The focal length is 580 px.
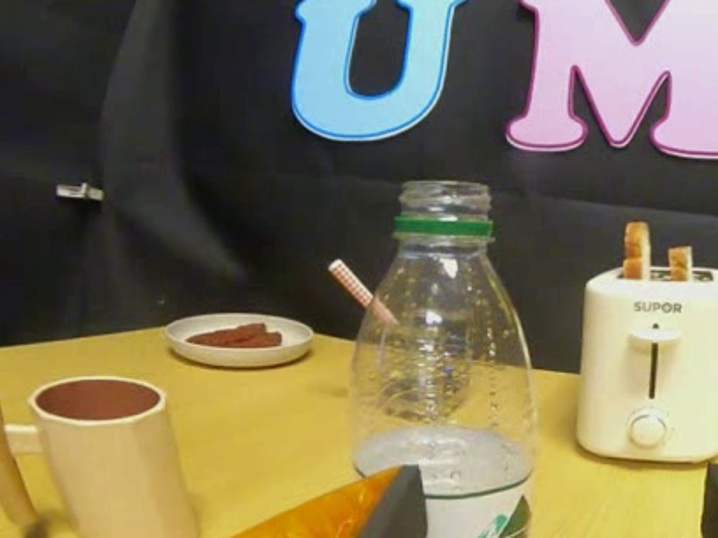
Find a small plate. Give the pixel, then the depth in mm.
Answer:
[240,340], 749 mm

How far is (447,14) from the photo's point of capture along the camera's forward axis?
0.848m

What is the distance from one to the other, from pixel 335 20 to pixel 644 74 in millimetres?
569

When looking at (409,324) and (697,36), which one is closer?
(409,324)

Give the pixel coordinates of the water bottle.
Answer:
[449, 428]

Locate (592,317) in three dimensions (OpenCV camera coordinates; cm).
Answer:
(17.8, 4.5, 42.0)

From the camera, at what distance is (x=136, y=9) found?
49.62 inches

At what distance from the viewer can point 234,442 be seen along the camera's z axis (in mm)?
474

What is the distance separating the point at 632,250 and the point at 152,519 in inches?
17.45

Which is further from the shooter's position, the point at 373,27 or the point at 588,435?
the point at 373,27

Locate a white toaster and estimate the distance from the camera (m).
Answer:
[657, 363], 0.376 m

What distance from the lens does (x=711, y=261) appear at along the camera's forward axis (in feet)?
2.143

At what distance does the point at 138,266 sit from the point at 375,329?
1.185m

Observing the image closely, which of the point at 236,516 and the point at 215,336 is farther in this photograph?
the point at 215,336

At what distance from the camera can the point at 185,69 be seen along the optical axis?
1191 millimetres

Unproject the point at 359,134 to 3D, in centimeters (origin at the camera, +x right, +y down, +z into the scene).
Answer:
(-0.7, -25.1, 94.0)

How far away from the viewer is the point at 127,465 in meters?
0.269

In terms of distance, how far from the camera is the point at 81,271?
50.49 inches

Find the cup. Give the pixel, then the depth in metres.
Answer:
(109, 463), 0.264 metres

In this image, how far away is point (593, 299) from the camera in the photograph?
1.367 feet

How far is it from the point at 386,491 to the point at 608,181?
706 mm
